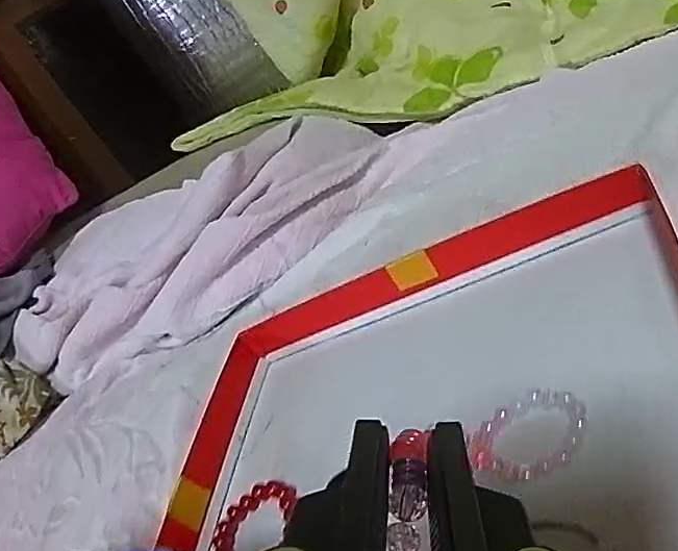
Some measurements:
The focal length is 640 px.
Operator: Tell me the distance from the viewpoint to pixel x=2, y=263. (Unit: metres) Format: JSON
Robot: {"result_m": 0.789}
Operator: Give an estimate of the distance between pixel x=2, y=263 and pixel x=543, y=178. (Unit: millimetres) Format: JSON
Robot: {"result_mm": 712}
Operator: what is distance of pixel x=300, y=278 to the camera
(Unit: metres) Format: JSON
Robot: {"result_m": 0.527}
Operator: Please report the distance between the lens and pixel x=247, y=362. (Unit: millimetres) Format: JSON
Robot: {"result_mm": 402}
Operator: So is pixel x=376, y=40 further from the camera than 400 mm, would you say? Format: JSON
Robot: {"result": true}
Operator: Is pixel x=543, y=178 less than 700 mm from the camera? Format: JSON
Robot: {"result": true}
